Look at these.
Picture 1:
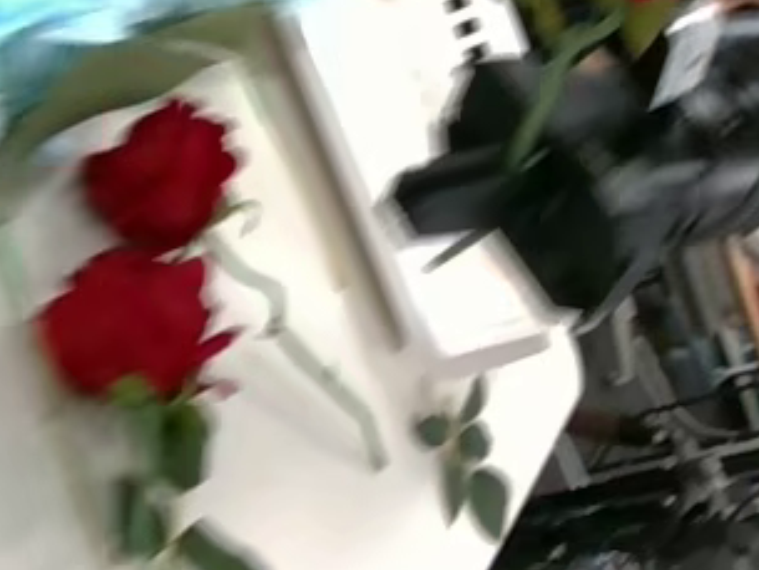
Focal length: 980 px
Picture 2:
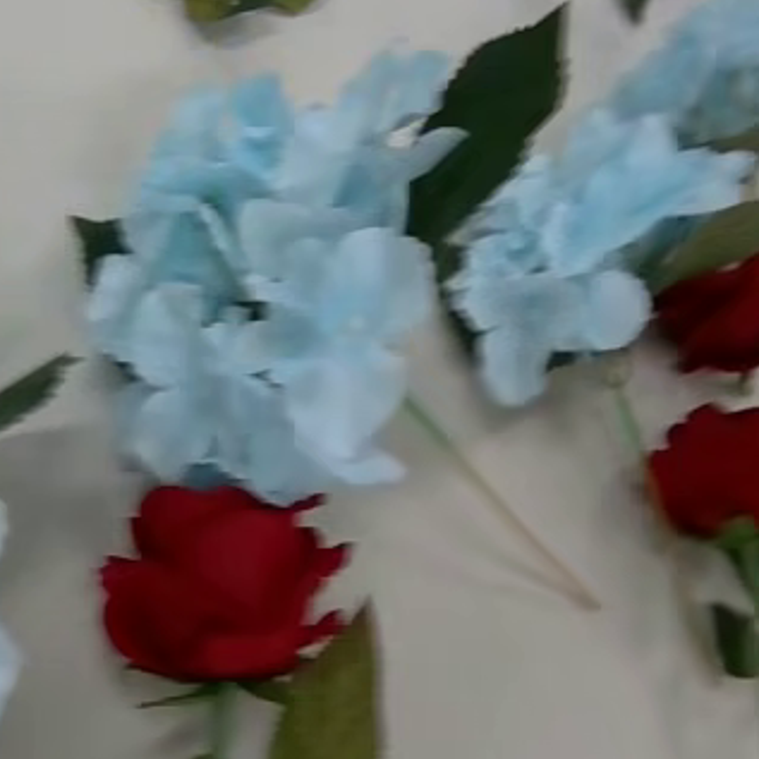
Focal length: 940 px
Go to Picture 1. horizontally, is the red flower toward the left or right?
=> left
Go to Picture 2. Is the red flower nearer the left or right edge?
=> left
